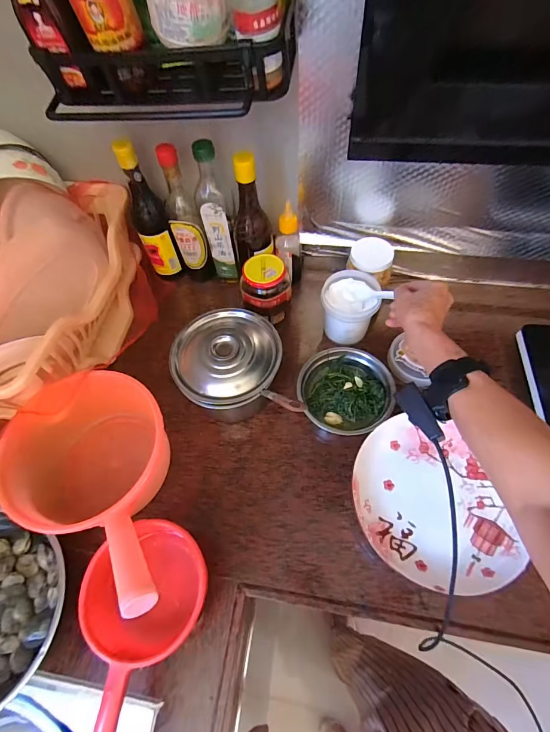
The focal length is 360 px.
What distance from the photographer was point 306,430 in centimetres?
56.7

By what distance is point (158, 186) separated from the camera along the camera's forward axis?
661 millimetres

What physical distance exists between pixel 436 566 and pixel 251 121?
692 millimetres

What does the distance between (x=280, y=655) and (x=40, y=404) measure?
72.03 inches

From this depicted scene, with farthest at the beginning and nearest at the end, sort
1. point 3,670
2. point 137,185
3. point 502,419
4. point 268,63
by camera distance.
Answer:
point 137,185 > point 3,670 > point 268,63 > point 502,419

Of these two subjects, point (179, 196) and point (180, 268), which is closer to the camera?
point (179, 196)

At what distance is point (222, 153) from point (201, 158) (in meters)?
0.048

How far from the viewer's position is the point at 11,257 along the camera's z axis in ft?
1.618

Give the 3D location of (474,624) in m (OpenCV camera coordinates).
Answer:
(0.241, 0.313, 0.436)

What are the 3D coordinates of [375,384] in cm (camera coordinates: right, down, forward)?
(16.0, 3.0, 57.9)

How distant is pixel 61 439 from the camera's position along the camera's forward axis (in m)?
0.517

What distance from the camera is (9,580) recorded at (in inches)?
18.79

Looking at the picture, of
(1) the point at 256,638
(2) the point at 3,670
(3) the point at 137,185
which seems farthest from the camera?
(1) the point at 256,638

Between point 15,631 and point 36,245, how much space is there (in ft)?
1.662

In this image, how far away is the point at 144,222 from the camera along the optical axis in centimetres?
64.5

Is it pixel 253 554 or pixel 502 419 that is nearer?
pixel 502 419

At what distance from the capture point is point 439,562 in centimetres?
46.5

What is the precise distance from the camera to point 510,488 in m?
0.302

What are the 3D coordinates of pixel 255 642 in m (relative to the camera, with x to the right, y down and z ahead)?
(-0.094, 1.332, 1.740)

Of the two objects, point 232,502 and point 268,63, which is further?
point 232,502

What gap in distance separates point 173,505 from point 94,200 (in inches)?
22.27

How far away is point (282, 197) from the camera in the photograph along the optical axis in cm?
63.6

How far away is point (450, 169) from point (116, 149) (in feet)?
2.161
